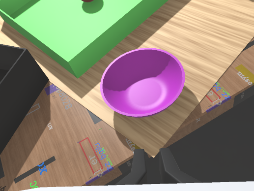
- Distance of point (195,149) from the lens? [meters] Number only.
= 1.041
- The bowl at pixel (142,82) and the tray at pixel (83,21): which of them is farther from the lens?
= tray
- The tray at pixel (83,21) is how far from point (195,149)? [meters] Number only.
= 0.732
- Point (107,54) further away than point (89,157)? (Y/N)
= Y
